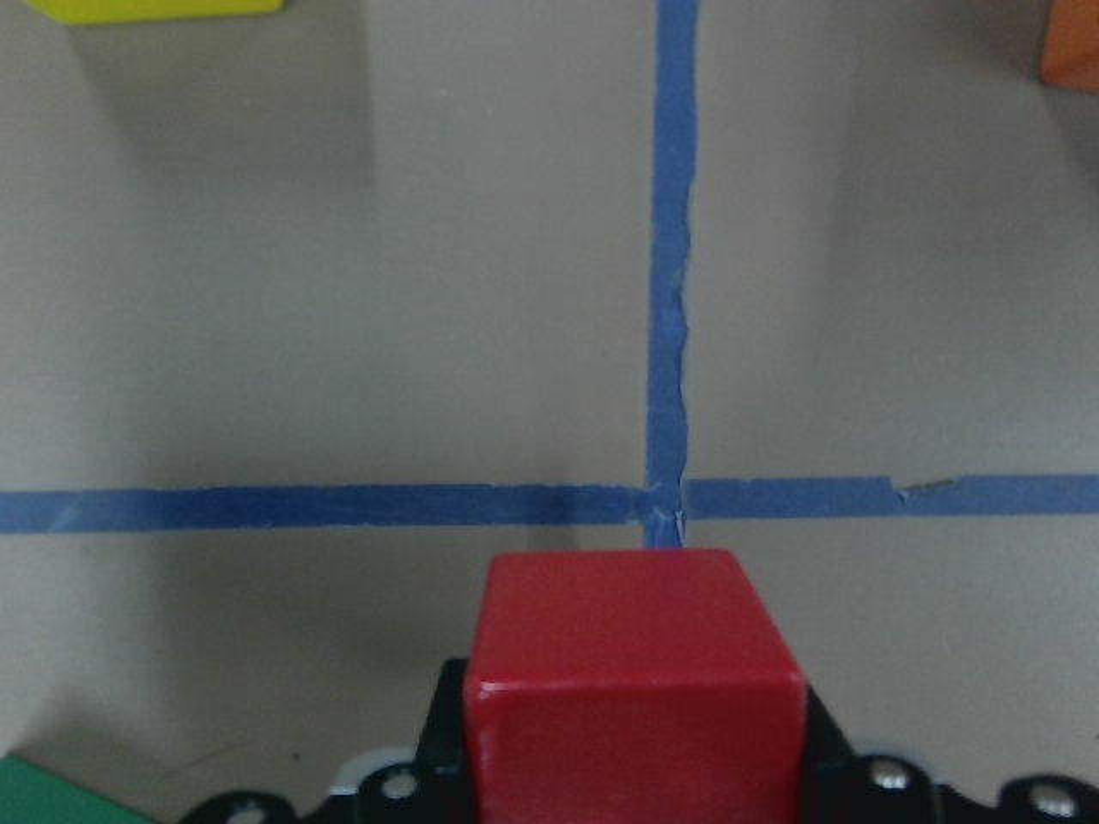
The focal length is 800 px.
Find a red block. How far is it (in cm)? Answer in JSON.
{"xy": [636, 682], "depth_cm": 11.8}
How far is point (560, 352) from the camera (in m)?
0.183
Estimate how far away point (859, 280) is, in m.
0.184
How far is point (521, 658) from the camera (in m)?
0.124
